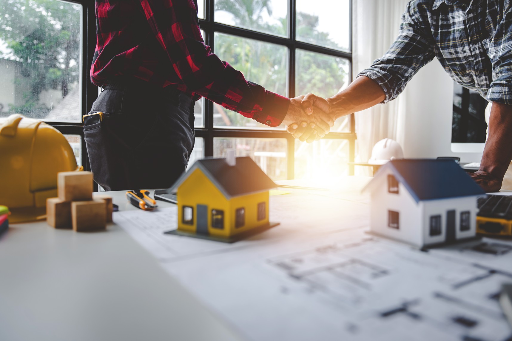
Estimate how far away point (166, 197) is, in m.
0.70
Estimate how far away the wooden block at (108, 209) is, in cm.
49.3
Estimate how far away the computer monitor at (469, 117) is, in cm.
176.2
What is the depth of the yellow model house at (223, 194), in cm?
41.2
